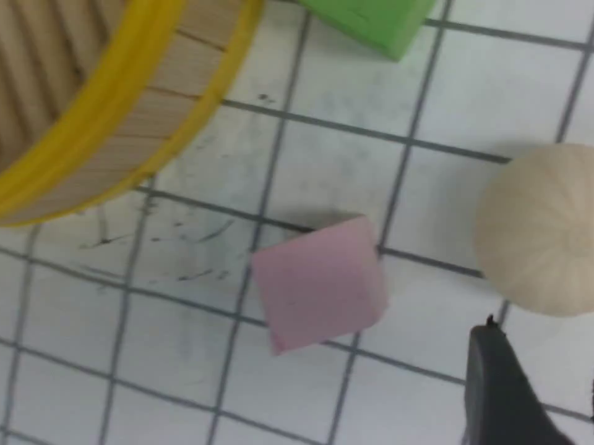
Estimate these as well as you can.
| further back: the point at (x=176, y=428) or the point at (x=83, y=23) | The point at (x=176, y=428). |
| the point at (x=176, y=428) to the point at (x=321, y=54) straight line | 16.1 centimeters. |
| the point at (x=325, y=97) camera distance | 20.7 centimeters. |
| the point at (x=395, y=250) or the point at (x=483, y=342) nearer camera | The point at (x=483, y=342). |
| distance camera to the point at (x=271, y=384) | 22.1 centimeters. |
